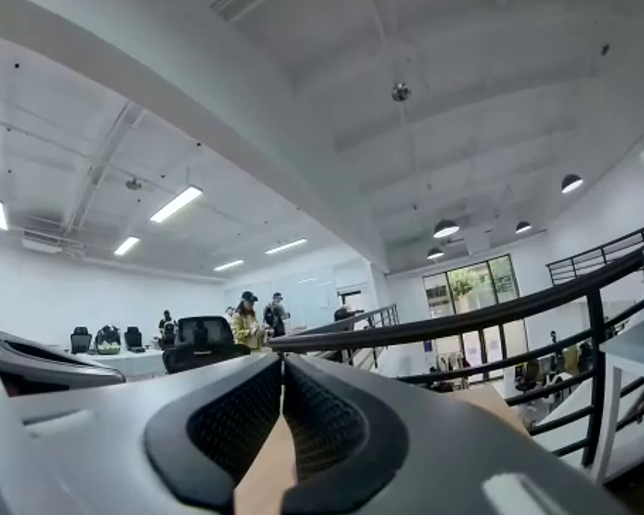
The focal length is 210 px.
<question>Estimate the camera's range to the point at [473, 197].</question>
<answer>5.72 metres</answer>
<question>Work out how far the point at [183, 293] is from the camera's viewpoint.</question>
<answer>5.74 metres</answer>
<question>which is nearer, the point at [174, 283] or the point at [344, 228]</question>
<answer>The point at [344, 228]</answer>
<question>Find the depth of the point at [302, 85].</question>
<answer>2.23 metres</answer>
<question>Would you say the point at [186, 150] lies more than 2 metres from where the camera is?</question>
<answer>Yes</answer>
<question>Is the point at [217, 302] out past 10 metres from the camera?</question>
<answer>No</answer>
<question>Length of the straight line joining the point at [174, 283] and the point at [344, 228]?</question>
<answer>5.69 metres</answer>
